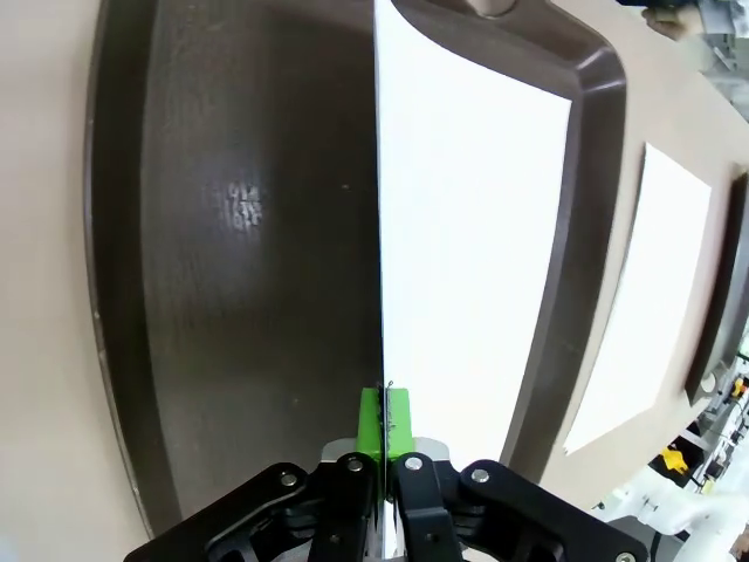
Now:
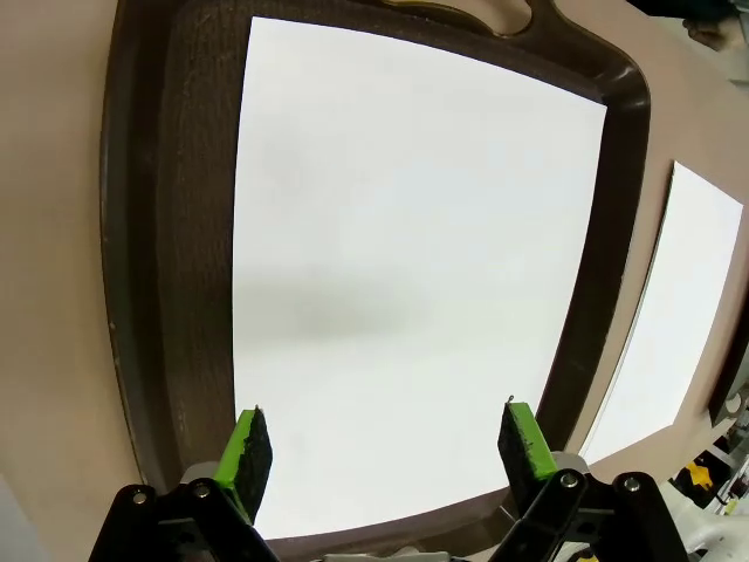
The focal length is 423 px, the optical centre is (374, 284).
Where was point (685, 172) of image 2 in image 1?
[656, 154]
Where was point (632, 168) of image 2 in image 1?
[611, 148]
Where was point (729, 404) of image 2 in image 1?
[705, 384]
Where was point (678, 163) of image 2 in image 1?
[649, 145]
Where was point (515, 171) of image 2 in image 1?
[500, 151]
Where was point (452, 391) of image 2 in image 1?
[445, 381]
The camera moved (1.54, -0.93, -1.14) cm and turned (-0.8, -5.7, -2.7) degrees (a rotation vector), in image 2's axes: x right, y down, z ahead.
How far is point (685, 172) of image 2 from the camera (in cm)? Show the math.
In image 1: (656, 154)
Lens distortion: too large to triangulate
Depth ~ 28.8 cm
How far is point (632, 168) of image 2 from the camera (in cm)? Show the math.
In image 1: (611, 148)
Lens distortion: too large to triangulate
Depth ~ 22.7 cm
